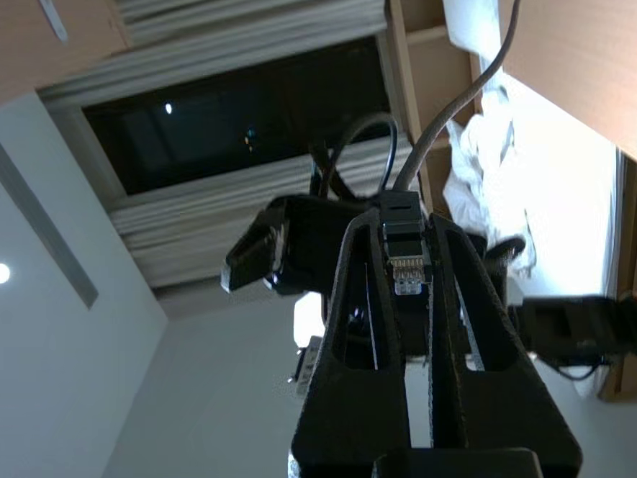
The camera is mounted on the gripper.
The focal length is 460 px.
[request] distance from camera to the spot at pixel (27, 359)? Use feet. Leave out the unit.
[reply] 7.2
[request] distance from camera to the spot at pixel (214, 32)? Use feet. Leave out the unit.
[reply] 7.5
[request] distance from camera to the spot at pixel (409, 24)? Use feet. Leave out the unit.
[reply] 7.0
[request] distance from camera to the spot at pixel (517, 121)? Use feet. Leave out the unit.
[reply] 6.5
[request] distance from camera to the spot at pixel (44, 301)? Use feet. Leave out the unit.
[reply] 7.7
